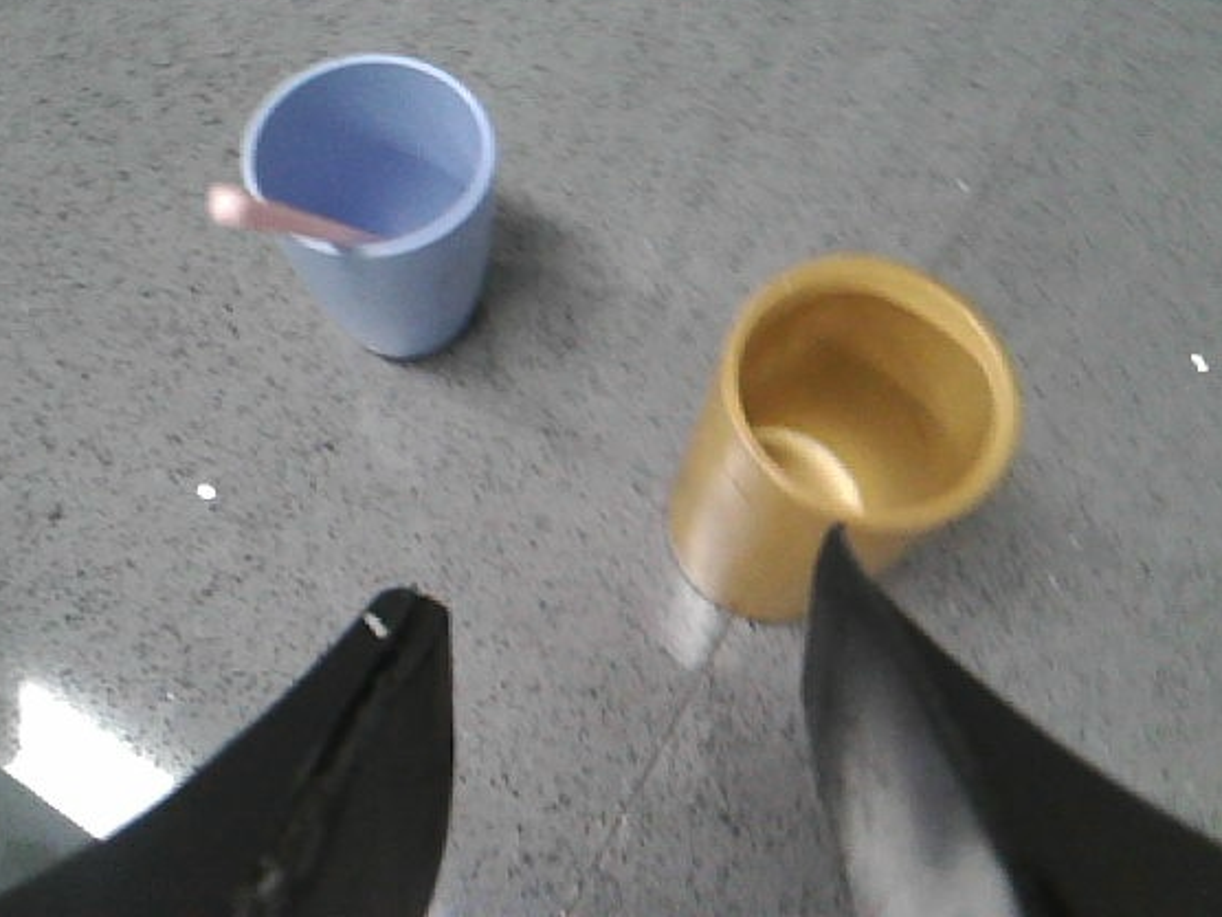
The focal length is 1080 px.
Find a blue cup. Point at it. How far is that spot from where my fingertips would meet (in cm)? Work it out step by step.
Where the fingertips would meet: pixel (629, 661), depth ≈ 11.7 cm
Blue cup: pixel (372, 141), depth ≈ 38.8 cm
Ahead = object depth - fingertip depth = 38.8 - 11.7 = 27.1 cm
Right of the fingertips ≈ -8.5 cm
Down from the fingertips ≈ -11.1 cm
Total distance = √(ahead² + right² + down²) = √(27.1² + (-8.5)² + (-11.1)²) = 30.5 cm
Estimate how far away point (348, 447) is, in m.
0.42
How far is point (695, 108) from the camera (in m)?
0.50
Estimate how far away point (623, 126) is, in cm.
49.0
